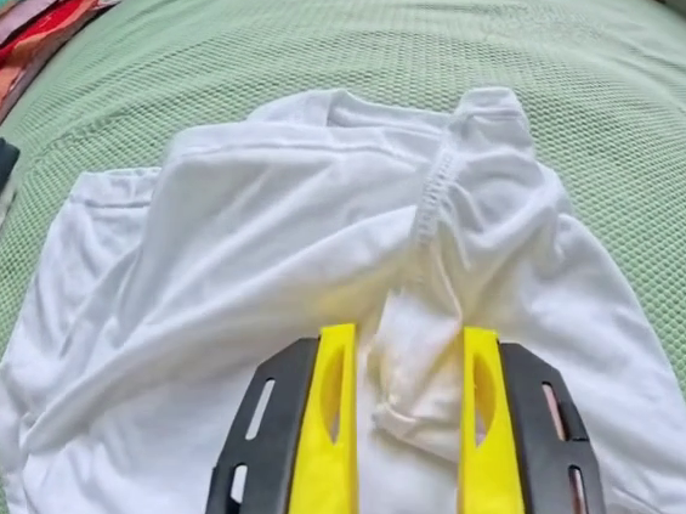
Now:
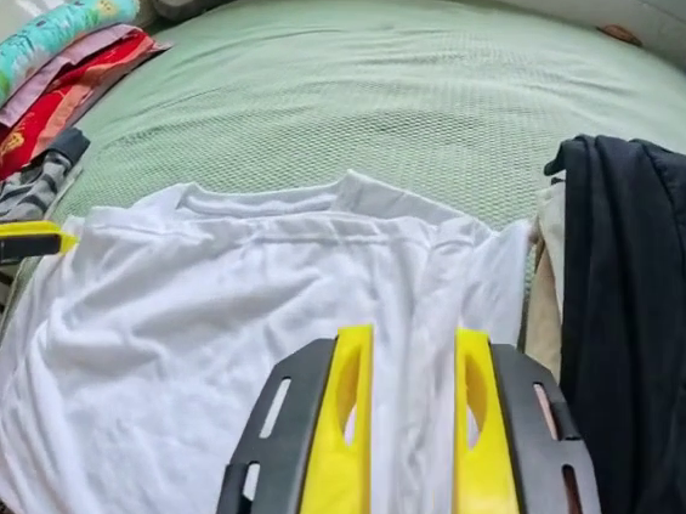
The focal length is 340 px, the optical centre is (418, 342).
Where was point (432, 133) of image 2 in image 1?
[570, 135]
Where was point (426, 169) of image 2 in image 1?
[592, 203]
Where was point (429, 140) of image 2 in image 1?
[571, 147]
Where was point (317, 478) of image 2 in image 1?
moved
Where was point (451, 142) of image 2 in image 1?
[596, 153]
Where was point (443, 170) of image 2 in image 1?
[610, 206]
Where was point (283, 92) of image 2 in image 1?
[321, 46]
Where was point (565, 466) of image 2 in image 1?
on the gripper
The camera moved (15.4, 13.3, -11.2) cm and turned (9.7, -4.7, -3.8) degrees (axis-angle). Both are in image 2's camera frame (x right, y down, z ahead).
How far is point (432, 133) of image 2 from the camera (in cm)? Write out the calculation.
Match in image 1: (570, 135)
Lens distortion: too large to triangulate
Depth ~ 38.8 cm
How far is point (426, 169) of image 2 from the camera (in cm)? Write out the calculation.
Match in image 1: (592, 203)
Lens distortion: too large to triangulate
Depth ~ 35.2 cm
